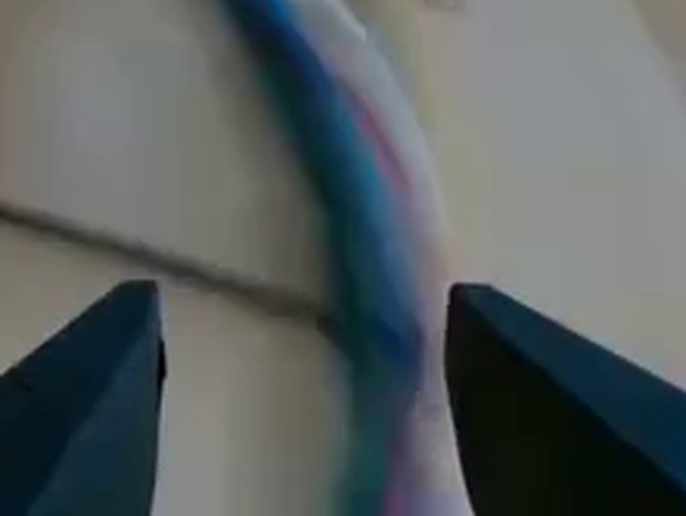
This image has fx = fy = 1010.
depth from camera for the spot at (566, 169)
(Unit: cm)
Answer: Approx. 21.7 centimetres.
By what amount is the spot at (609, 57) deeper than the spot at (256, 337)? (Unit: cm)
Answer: Approx. 5.7 centimetres.
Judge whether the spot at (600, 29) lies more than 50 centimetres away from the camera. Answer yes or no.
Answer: No.
